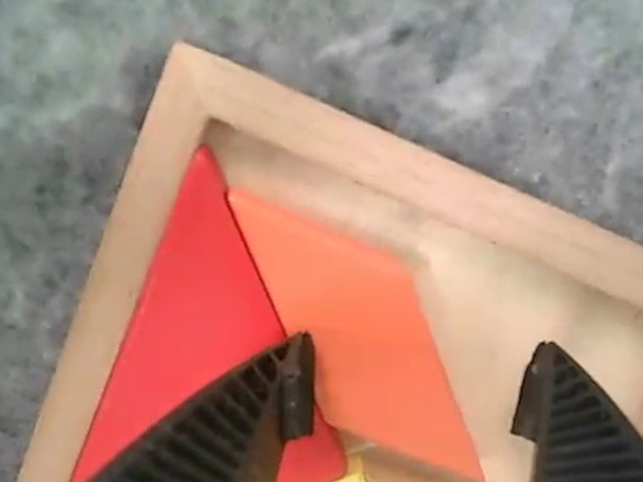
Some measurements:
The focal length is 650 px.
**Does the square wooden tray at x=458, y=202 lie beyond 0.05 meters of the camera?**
Yes.

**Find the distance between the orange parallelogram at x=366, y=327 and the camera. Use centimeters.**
13.1 centimeters.

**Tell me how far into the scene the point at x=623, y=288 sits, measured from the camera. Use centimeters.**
12.1 centimeters.

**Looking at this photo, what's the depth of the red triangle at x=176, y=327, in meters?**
0.128 meters.

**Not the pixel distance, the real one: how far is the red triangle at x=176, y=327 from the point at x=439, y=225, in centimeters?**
5.6 centimeters.

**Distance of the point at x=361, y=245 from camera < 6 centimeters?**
No.

